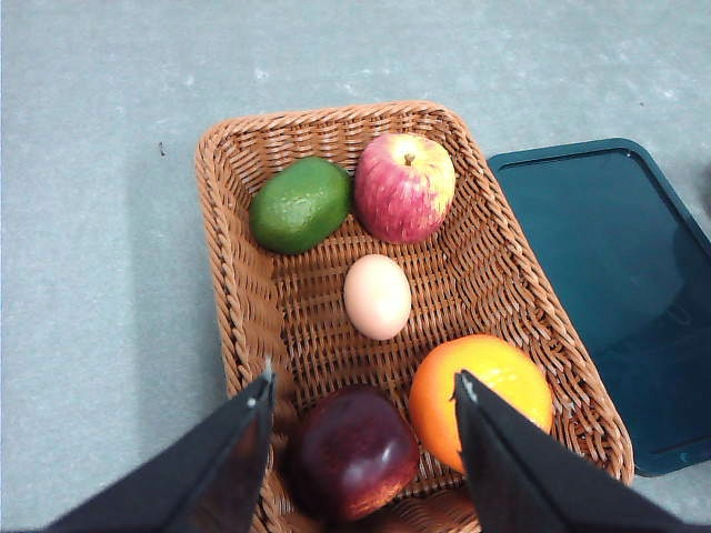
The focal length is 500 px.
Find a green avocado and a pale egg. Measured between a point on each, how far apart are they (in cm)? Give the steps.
Green avocado: at (302, 204), depth ≈ 33.0 cm
Pale egg: at (376, 289), depth ≈ 31.7 cm
Difference in the image plane ≈ 7.3 cm
Depth difference = 33.0 − 31.7 = 1.3 cm
Total distance = √(difference in the image plane² + depth difference²) = √(7.3² + 1.3²) = 7.4 cm
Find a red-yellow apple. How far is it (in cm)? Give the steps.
Location: (406, 178)
Edges: (404, 133), (404, 242)
Span in the image = 242 − 133 = 109 px
Physical span ≈ 7.6 cm
Distance from the camera = focal length × physical span ÷ span in the image = 500 × 7.6 ÷ 109 = 34.9 cm
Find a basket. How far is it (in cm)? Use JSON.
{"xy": [474, 274], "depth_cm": 35.5}
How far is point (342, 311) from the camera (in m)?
0.349
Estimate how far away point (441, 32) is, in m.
0.549
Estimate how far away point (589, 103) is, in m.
0.509
